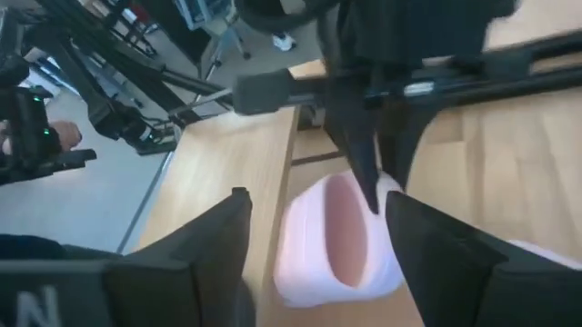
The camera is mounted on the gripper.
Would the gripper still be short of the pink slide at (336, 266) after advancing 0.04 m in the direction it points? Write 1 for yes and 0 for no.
1

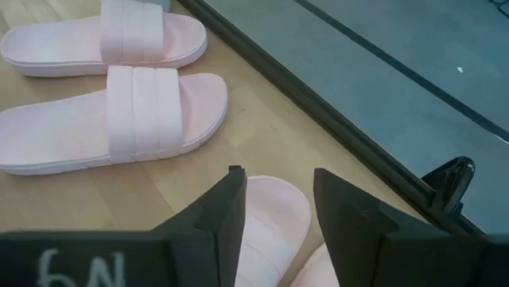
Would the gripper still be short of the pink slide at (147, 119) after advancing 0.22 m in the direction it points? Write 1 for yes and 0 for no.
0

